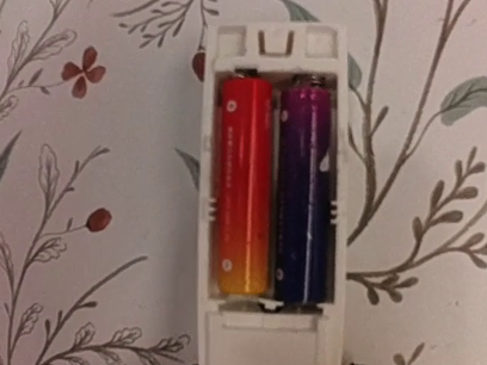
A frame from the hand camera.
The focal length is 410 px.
From this photo, how wide is the purple battery at (307,105) (centimeters)?
1.0 cm
From this photo, how wide is the red-orange battery at (246,155) (centimeters)?
1.0 cm
How long is the red-orange battery at (246,155) physically?
a. 1.0 cm
b. 0.5 cm
c. 2.1 cm
d. 4.3 cm
d
How big is the purple battery at (307,105) along its longest side?
a. 0.5 cm
b. 1.0 cm
c. 4.7 cm
d. 2.2 cm
c
